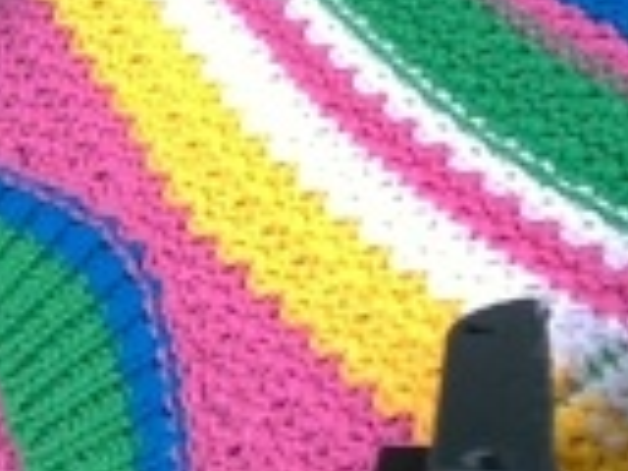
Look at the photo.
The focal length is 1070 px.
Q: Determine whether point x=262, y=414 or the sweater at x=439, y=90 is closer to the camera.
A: Point x=262, y=414
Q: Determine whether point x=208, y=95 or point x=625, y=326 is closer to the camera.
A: Point x=625, y=326
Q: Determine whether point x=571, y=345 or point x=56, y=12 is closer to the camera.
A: Point x=571, y=345
